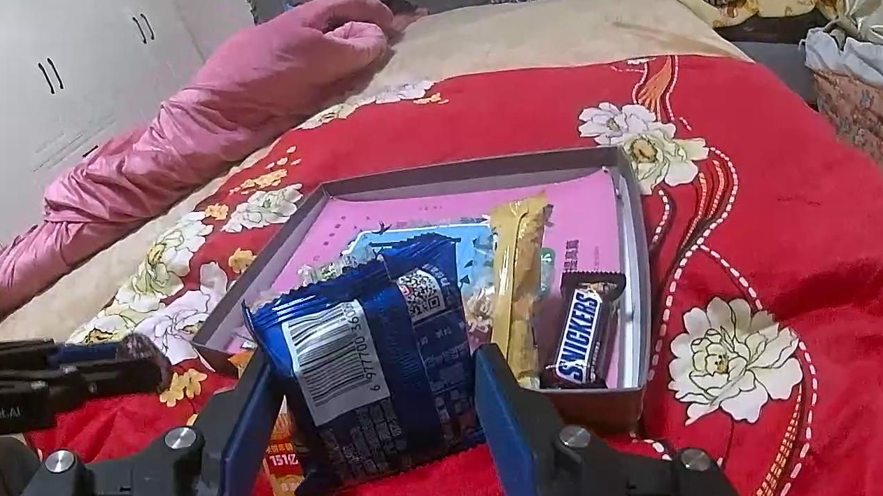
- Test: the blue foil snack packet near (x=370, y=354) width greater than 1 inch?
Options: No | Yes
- Yes
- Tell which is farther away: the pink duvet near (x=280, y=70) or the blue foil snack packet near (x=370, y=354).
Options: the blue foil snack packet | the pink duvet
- the pink duvet
